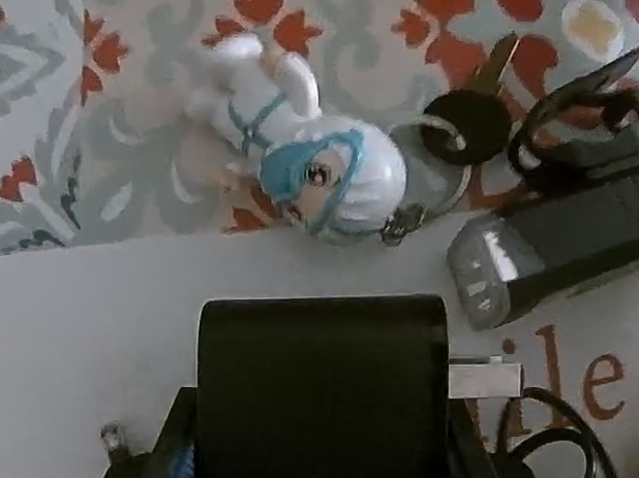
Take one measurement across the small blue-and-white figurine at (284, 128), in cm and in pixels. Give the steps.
Physical size ≈ 5.2 cm
Opposite edges: (208, 59), (387, 221)
Apparent size = √((387 - 208)² + (221 - 59)²) = 241 px
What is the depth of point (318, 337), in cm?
10.4
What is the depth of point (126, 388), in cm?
13.8
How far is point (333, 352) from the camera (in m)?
0.103
